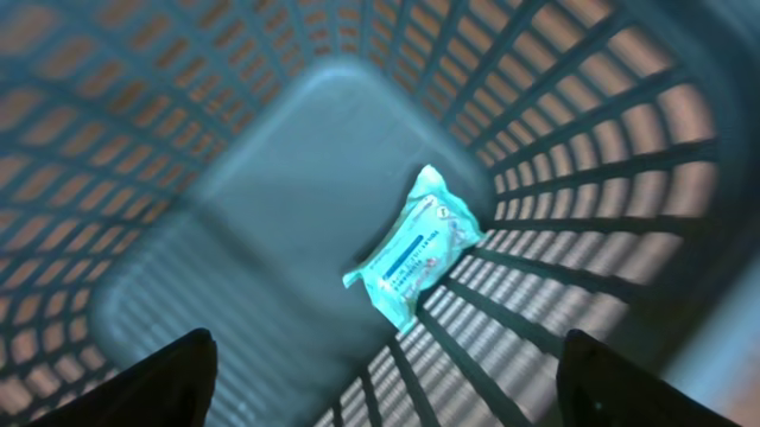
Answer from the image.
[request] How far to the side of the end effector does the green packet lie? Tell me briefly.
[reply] Roughly 1.9 inches right for the green packet.
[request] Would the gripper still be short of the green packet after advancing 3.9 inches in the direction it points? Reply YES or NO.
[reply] YES
